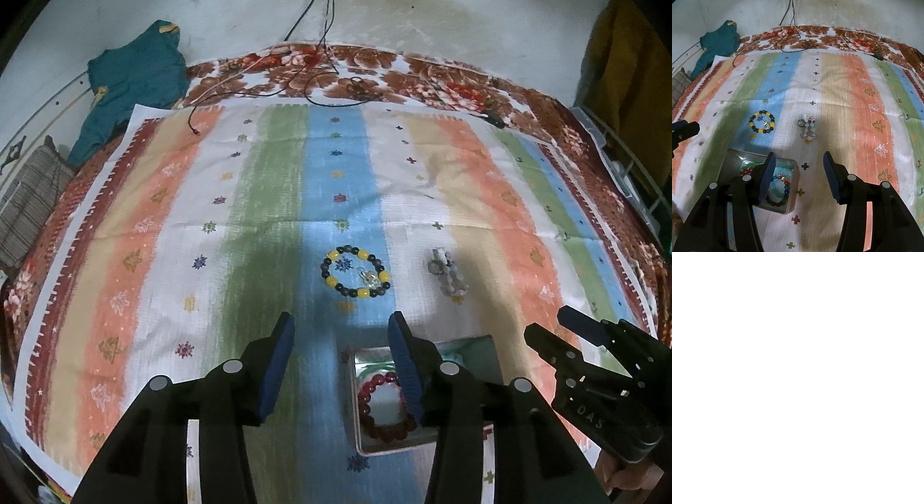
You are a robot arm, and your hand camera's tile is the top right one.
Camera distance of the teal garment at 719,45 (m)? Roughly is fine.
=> It's 0.61 m away.
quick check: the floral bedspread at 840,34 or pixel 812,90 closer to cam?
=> That would be pixel 812,90.
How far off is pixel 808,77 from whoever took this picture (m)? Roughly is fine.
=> 0.40 m.
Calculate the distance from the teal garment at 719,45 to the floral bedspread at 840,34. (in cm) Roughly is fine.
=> My estimate is 88 cm.
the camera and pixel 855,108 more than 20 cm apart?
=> yes
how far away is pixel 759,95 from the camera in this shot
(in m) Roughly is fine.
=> I'd say 0.38 m.
